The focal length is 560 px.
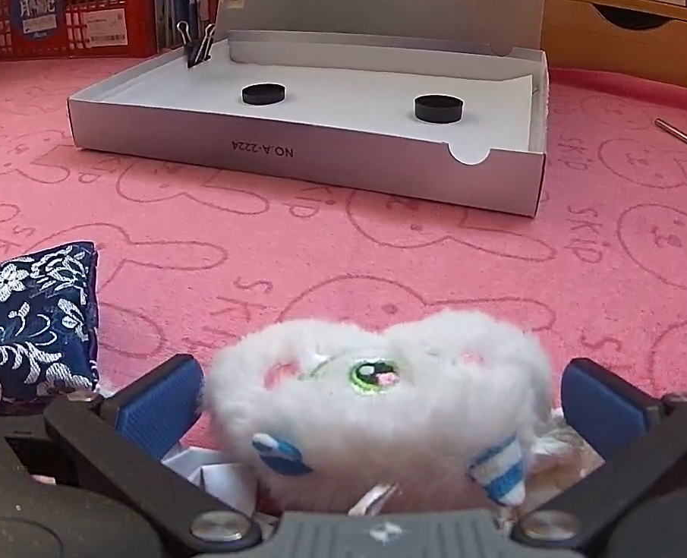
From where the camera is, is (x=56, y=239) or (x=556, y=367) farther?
(x=56, y=239)

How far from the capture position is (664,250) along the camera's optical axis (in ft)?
0.813

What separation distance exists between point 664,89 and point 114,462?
1.696ft

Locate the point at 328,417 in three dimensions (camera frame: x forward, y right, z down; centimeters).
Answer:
(10.8, -0.3, 2.7)

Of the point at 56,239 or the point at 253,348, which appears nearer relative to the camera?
the point at 253,348

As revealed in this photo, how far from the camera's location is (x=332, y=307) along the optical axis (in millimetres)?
220

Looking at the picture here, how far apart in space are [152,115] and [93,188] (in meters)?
0.055

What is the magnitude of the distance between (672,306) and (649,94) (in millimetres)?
315

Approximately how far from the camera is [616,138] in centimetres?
36.6

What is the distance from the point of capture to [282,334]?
0.131m

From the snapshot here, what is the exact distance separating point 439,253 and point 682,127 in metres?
0.287

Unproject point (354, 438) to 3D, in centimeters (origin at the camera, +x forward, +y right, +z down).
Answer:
(10.5, 0.2, 3.0)

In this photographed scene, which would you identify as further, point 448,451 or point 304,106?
point 304,106

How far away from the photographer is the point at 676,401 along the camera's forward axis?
0.278 ft

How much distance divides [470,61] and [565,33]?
0.107 m

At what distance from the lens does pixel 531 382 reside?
116mm

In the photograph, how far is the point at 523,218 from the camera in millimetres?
273

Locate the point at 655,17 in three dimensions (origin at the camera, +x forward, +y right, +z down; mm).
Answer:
(419, 283, -236)

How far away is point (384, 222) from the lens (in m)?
0.269

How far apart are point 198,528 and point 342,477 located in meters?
0.049

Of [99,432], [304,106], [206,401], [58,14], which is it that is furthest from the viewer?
[58,14]

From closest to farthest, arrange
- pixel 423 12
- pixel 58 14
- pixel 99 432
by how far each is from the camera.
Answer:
1. pixel 99 432
2. pixel 423 12
3. pixel 58 14

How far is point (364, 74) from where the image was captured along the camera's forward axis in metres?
0.469
